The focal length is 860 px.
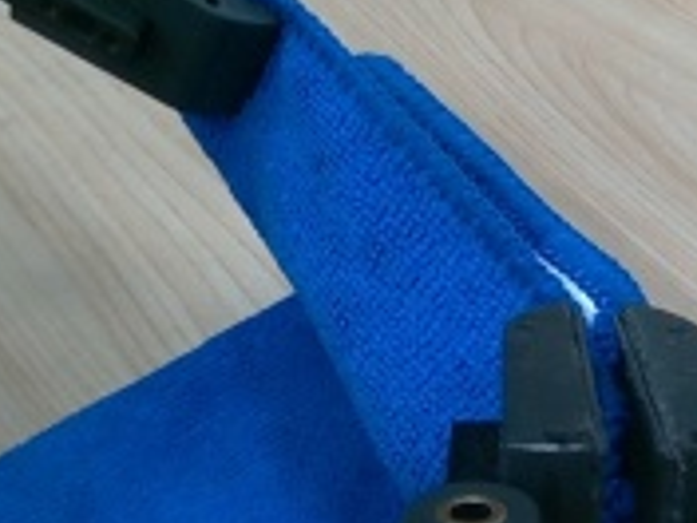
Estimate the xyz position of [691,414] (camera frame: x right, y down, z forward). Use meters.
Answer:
(0.031, 0.014, 0.074)

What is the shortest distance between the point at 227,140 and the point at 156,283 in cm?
11.4

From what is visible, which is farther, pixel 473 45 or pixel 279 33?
pixel 473 45

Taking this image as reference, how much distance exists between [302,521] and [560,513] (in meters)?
0.124

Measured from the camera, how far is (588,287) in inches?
4.06

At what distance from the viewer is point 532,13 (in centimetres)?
32.3

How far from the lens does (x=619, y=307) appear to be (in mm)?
101

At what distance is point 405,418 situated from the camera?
0.352 feet

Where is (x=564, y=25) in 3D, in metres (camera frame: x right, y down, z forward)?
(0.080, -0.087, 0.313)

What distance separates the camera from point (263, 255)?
0.268m

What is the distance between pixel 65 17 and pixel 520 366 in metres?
0.104

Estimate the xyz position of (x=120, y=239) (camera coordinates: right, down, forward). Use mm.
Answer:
(-68, -6, 287)

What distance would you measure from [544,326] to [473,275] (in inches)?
0.66

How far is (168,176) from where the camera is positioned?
11.93 inches

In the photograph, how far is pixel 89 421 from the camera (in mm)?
217

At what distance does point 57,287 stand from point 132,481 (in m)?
0.093

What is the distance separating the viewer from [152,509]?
19.8cm

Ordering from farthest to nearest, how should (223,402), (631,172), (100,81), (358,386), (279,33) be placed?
(100,81), (631,172), (223,402), (279,33), (358,386)

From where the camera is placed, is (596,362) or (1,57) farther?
(1,57)

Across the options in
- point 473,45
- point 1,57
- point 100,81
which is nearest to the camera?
point 473,45

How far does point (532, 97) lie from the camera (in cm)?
29.0

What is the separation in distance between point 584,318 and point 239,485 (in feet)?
0.397

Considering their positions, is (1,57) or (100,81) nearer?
(100,81)
